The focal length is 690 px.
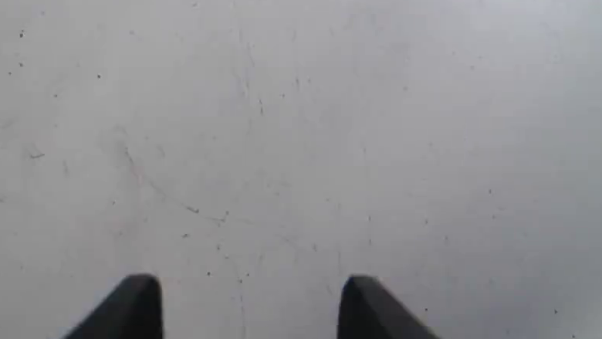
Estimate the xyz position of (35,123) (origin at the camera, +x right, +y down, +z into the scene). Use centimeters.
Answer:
(-11.1, -1.9, 28.1)

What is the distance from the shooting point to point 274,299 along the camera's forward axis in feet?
0.797

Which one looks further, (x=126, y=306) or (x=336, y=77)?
(x=336, y=77)

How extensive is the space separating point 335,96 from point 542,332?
0.101 meters

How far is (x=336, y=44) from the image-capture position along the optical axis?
247 mm

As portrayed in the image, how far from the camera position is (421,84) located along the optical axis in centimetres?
23.7

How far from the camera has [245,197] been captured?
25.0 centimetres

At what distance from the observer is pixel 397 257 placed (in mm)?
232

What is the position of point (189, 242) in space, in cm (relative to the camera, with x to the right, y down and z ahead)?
(-4.2, 2.7, 25.5)

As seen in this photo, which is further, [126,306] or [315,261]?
[315,261]

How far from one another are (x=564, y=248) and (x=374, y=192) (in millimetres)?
60

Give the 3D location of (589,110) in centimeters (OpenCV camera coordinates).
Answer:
(8.8, -1.8, 22.2)

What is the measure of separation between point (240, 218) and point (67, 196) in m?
0.076

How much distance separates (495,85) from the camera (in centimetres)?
23.1

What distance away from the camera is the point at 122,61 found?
10.72 inches

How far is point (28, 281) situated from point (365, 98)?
0.153m

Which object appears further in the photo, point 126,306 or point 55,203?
point 55,203

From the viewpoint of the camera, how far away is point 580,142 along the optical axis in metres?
0.222

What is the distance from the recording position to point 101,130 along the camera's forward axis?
0.891ft

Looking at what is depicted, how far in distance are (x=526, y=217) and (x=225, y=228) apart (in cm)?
10.2

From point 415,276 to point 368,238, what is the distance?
19 millimetres
